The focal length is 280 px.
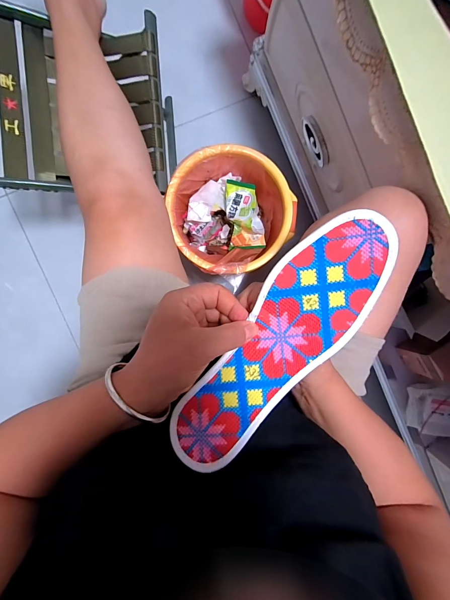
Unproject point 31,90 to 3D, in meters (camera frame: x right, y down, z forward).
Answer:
(-0.373, -0.406, 0.551)

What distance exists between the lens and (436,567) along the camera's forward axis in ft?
0.766

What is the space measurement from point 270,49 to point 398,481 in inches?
33.56

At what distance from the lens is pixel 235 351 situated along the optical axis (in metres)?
0.252

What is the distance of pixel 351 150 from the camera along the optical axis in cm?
54.8

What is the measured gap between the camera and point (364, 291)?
232 millimetres

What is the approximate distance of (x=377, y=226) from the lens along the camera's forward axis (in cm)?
21.7

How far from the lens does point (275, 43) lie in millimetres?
634

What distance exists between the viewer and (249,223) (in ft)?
2.017

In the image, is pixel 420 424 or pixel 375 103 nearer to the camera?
pixel 375 103

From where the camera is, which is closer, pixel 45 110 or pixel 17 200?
pixel 45 110

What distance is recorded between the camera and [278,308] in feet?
0.804

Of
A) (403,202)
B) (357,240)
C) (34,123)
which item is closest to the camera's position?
(357,240)

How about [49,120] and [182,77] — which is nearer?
[49,120]

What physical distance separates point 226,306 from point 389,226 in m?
0.143

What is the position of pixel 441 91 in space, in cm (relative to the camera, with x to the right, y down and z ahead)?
(28.6, -27.5, 37.6)

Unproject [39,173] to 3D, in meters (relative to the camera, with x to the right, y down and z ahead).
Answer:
(-0.360, -0.246, 0.553)

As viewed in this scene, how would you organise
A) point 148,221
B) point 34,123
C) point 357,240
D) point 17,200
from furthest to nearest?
1. point 17,200
2. point 34,123
3. point 148,221
4. point 357,240

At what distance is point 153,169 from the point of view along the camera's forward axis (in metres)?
0.569

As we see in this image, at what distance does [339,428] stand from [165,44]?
105.9 cm

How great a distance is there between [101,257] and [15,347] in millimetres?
1162

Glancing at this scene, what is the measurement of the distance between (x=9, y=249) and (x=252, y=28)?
3.860ft

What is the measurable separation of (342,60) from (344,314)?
1.689ft
